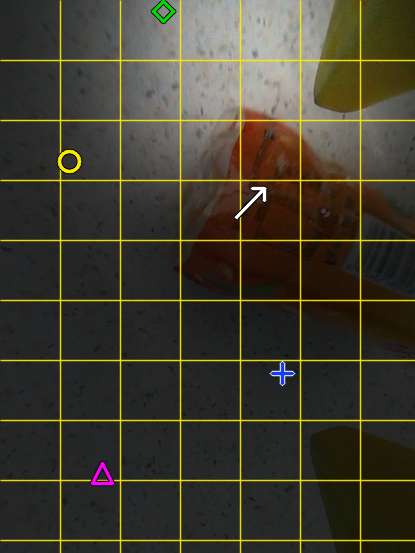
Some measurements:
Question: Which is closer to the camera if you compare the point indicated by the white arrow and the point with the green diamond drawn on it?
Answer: point indicated by the white arrow

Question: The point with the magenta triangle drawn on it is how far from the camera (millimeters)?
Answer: 163

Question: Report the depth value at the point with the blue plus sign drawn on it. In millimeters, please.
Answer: 174

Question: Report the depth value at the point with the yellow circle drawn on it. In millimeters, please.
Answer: 144

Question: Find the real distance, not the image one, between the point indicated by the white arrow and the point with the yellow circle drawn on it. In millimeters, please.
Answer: 93

